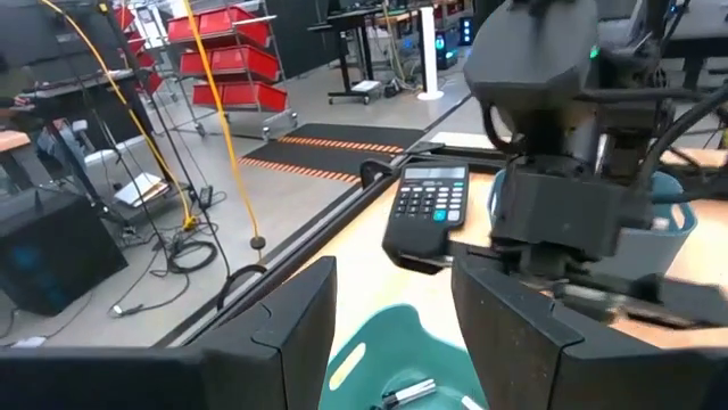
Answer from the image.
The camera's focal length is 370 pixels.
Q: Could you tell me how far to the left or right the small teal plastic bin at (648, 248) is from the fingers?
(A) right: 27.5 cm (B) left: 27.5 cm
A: A
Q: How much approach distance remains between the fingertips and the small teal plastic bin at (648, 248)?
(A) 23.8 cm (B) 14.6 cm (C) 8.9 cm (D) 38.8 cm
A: A
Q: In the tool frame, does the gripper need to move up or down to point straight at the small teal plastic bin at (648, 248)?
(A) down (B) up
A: A
